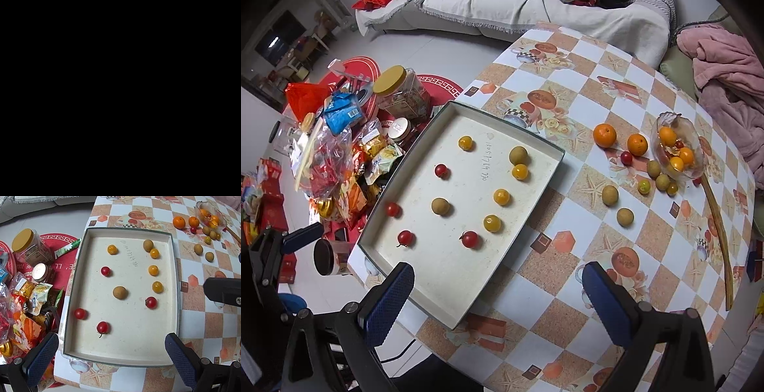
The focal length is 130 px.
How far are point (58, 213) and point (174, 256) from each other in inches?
55.37

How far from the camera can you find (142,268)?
0.937 ft

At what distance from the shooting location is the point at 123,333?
24.9cm

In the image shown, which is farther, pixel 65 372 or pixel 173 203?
pixel 173 203

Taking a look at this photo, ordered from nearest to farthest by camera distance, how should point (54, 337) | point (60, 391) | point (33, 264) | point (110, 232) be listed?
point (54, 337) → point (110, 232) → point (33, 264) → point (60, 391)

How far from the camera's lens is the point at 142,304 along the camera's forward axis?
26.4 cm

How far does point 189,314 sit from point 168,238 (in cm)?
19.0

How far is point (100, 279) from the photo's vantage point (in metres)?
0.281

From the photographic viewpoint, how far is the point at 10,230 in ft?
3.724

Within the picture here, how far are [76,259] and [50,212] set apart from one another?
1.403 metres

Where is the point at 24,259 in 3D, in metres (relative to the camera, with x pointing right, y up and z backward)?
(-0.373, 0.138, -0.391)

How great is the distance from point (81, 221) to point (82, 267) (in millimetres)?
1011

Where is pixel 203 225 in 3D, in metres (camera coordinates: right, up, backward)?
(0.279, 0.226, -0.315)

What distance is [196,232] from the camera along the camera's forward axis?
1.054 feet

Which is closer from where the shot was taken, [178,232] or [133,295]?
[133,295]

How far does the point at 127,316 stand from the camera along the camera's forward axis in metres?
0.258

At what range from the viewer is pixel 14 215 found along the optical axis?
1000 millimetres

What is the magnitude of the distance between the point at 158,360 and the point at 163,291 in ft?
0.481

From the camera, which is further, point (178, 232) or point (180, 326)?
point (178, 232)

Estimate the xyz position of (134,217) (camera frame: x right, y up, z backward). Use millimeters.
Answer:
(46, 225, -335)

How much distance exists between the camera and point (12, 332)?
0.346 meters

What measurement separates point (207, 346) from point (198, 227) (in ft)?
1.163

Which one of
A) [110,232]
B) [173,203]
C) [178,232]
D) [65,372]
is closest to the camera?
[65,372]
